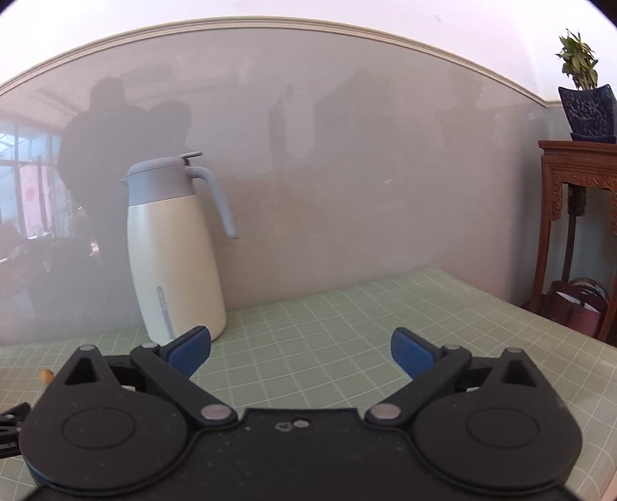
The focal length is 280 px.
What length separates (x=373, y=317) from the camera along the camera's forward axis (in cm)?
42.0

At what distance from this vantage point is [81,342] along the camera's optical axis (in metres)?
0.37

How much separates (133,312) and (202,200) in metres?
0.24

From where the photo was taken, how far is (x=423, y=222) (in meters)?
0.60

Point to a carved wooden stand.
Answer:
[576, 200]

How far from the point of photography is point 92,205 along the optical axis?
0.39m

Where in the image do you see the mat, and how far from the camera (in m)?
(347, 320), 0.424 m

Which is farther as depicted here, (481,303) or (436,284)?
(436,284)

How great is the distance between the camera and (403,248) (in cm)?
59.6

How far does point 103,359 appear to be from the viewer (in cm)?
7.1

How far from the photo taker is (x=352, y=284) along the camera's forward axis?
574 mm

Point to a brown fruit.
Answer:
(47, 375)

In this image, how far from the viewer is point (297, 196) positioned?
19.79 inches

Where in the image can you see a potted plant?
(584, 96)

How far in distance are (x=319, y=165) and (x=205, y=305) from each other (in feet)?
1.03

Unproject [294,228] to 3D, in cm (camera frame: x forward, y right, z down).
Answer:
(51.3, -1.5, -6.2)

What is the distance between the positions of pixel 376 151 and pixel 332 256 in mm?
229

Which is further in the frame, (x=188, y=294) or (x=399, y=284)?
(x=399, y=284)

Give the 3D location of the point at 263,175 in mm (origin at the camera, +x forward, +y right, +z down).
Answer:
(476, -66, -151)

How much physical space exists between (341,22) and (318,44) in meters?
0.10

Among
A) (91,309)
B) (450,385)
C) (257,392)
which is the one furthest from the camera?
(91,309)
